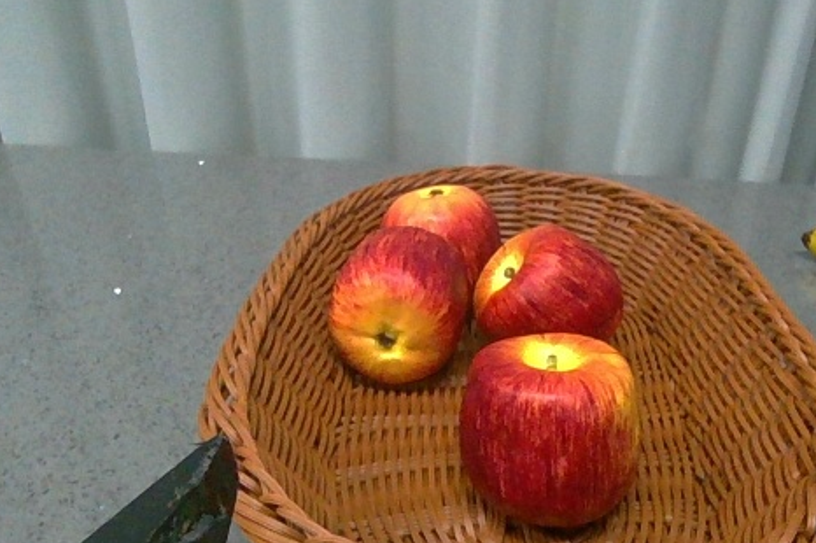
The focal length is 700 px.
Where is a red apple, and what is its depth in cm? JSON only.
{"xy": [548, 281], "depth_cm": 31.3}
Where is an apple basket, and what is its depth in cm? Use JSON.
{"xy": [358, 501], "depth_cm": 27.1}
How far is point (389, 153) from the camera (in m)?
0.70
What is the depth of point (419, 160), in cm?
71.4
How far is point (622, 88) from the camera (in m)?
0.64
